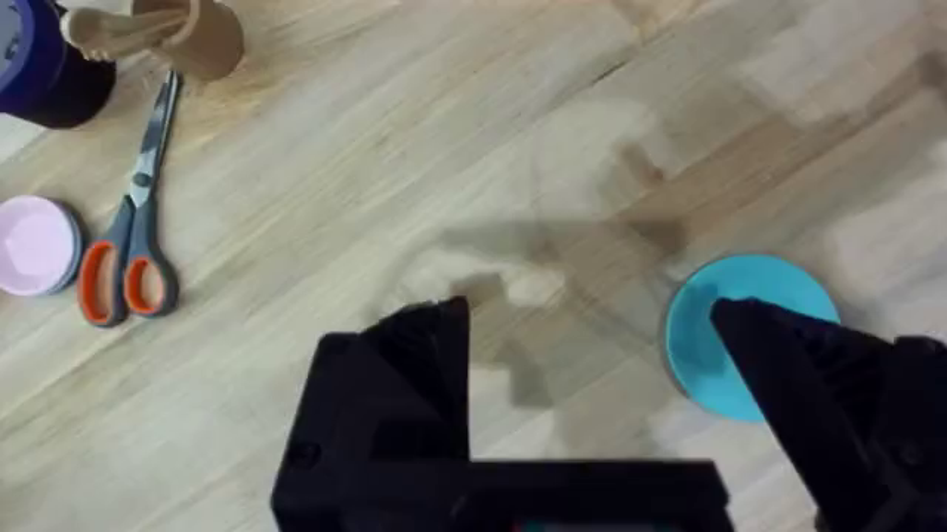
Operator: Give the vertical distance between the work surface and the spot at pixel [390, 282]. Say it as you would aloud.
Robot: zero centimetres
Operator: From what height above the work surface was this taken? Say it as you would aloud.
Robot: forty centimetres
